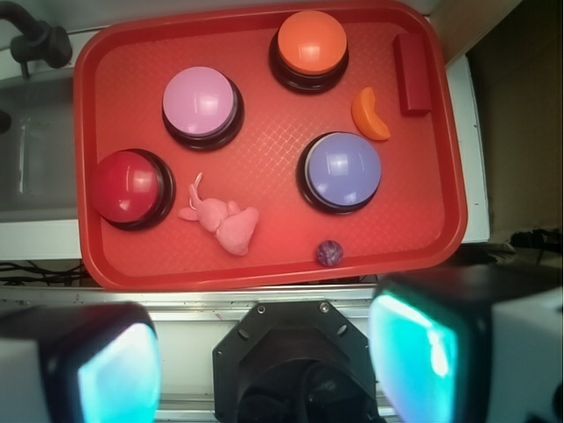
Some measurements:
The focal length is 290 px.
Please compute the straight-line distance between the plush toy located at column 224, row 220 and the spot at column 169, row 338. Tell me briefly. Straight line: 13.7 centimeters.
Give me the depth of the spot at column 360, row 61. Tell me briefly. Roughly 31.9 centimeters from the viewpoint.
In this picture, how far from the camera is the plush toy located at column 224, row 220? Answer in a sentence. It's roughly 27.8 centimeters from the lens.
